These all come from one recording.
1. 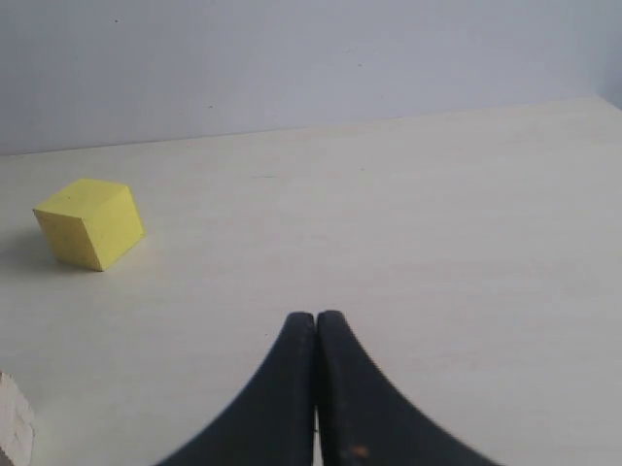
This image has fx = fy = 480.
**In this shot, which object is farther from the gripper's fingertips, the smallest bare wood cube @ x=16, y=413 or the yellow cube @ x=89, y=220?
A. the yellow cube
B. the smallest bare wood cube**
A

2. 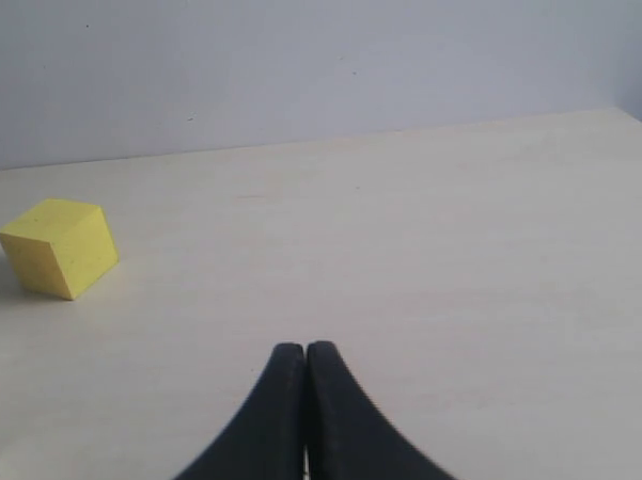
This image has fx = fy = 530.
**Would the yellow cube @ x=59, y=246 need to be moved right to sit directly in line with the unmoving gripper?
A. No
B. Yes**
B

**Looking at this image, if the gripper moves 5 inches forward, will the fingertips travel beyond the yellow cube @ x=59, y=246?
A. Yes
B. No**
B

